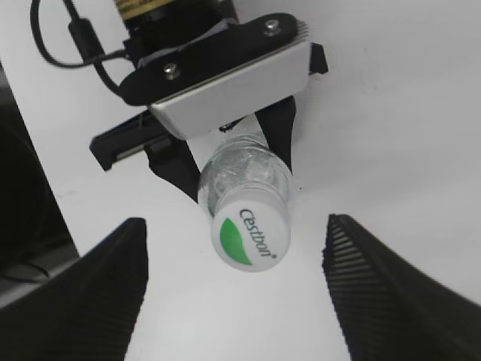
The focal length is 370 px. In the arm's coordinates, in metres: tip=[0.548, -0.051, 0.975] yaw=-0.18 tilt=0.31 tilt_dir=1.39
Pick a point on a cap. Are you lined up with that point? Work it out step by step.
Cap: at (252, 238)
Where the gripper would land: (237, 229)
Error right in the picture ≈ 0.006 m
Error up in the picture ≈ -0.003 m
Picture right, in the arm's axes = (cos(yaw), sin(yaw)) = (cos(-0.18), sin(-0.18)) = (0.984, -0.179)
Picture up, in the arm's axes = (-sin(yaw), cos(yaw)) = (0.179, 0.984)
Move = error right × picture right + error up × picture up = 0.006 × (0.984, -0.179) + (-0.003) × (0.179, 0.984) = (0.005, -0.004) m
New position = tip + move = (0.548, -0.051) + (0.005, -0.004) = (0.553, -0.055) m
Distance to move = √(0.005² + (-0.004)²) = 0.006 m
Lined up (within 0.02 m)? 0.006 < 0.02, so yes
